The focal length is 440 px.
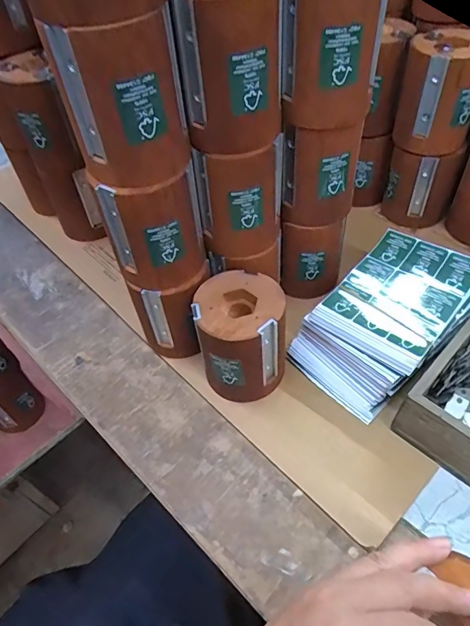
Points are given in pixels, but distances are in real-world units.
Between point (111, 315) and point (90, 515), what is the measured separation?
28.40 inches

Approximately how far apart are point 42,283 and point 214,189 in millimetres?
307

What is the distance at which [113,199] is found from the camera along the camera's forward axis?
0.328 meters

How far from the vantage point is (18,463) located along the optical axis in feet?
2.211

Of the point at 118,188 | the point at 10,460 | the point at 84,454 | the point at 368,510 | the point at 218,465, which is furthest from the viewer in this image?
the point at 84,454

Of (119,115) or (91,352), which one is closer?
(119,115)

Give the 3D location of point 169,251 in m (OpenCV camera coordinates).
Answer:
(-0.053, -0.049, 0.360)

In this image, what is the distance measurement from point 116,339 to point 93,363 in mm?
37

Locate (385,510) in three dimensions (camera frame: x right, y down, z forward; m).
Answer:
(0.121, 0.158, 0.350)

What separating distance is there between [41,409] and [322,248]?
0.508m

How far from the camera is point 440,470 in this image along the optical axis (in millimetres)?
366

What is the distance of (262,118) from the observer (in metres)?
0.329

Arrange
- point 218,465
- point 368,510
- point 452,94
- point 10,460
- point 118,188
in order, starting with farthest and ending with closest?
1. point 10,460
2. point 452,94
3. point 218,465
4. point 368,510
5. point 118,188

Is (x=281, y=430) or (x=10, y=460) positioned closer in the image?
(x=281, y=430)

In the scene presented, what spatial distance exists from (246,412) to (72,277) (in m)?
0.287

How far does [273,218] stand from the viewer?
0.396 meters

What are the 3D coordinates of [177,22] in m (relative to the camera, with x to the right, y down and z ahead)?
(-0.037, -0.188, 0.291)

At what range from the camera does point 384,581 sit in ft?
0.757

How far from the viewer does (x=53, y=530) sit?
3.275 ft

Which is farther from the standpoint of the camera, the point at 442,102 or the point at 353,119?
the point at 442,102

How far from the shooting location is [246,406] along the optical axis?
0.427 m

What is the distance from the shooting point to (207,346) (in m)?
0.373

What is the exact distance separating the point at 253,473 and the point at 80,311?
279 millimetres
